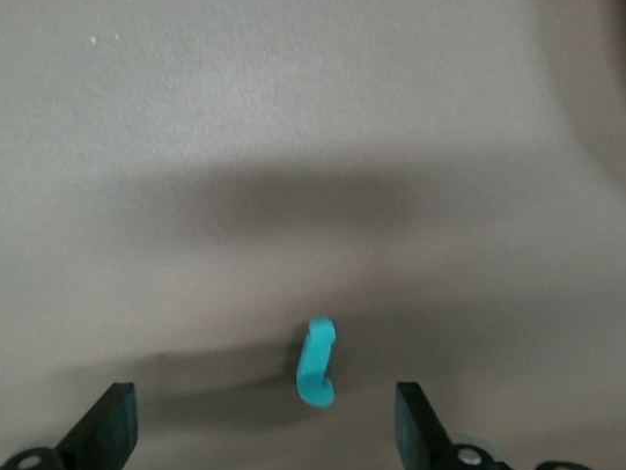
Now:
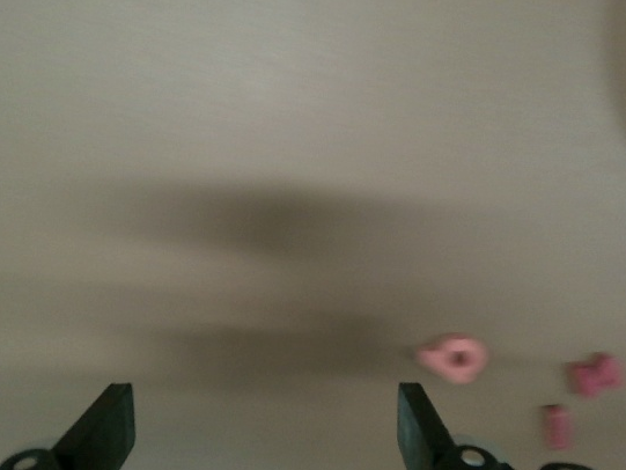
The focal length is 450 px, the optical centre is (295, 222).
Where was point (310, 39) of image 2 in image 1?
[170, 246]
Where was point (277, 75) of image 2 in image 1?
[147, 301]
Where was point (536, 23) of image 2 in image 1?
[451, 114]
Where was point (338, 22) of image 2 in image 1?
[196, 213]
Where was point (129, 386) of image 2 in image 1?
on the gripper
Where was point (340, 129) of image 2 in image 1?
[251, 333]
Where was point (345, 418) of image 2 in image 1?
out of view
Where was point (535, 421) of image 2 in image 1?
out of view
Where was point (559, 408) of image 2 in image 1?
out of view
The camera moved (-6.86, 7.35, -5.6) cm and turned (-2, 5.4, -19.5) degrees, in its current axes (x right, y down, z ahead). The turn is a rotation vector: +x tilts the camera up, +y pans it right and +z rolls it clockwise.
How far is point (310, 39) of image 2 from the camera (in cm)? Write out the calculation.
In image 1: (170, 246)
Lens distortion: small
Corrected for the turn = (170, 246) rotated by (2, -5.4, 19.5) degrees = (125, 179)
Shift in x = 125 − 310 = -185 px
Pixels from centre = 125 − 295 = -170 px
Depth = (focal length × move right − pixels from centre × move ahead) ÷ shift = (450 × (-6.86) − (-170) × (-5.6)) ÷ (-185) = (-3087 − 952) ÷ (-185) = -4039 ÷ (-185) = 21.8 cm
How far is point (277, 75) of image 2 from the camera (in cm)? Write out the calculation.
In image 1: (147, 301)
Lens distortion: small
Corrected for the turn = (147, 301) rotated by (2, -5.4, 19.5) degrees = (84, 225)
Shift in x = 84 − 277 = -193 px
Pixels from centre = 84 − 295 = -211 px
Depth = (focal length × move right − pixels from centre × move ahead) ÷ shift = (450 × (-6.86) − (-211) × (-5.6)) ÷ (-193) = (-3087 − 1181.6) ÷ (-193) = -4268.6 ÷ (-193) = 22.1 cm
